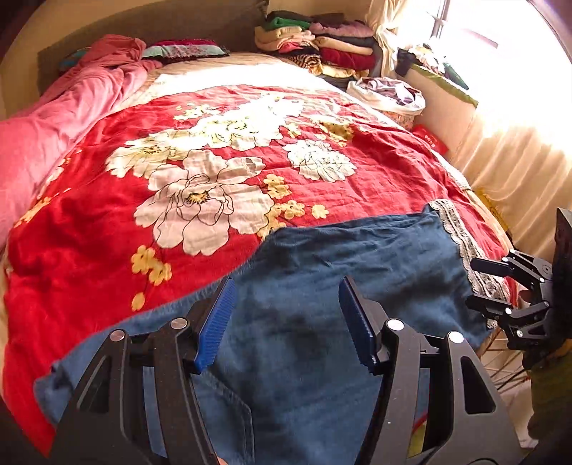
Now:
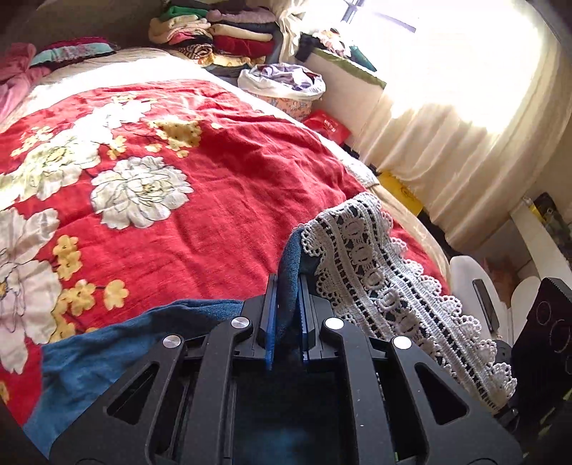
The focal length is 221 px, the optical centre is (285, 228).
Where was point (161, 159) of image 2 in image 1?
[329, 145]
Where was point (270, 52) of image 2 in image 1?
[372, 66]
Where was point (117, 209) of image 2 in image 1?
[309, 167]
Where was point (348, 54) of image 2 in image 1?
[442, 70]
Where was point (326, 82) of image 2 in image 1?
[425, 98]
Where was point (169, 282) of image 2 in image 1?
[354, 211]
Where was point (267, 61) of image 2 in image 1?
[370, 74]
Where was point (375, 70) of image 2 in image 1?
[468, 88]
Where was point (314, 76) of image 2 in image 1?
[414, 92]
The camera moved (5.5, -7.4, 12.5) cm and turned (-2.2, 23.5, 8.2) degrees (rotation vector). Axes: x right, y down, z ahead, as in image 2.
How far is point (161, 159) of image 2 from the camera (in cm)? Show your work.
Same point in image 1: (329, 145)
Lens distortion: too large to triangulate
Depth by eye ≈ 22.4 cm
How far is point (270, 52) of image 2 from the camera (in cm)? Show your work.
Same point in image 1: (372, 66)
Lens distortion: too large to triangulate
Depth by eye ≈ 130.0 cm
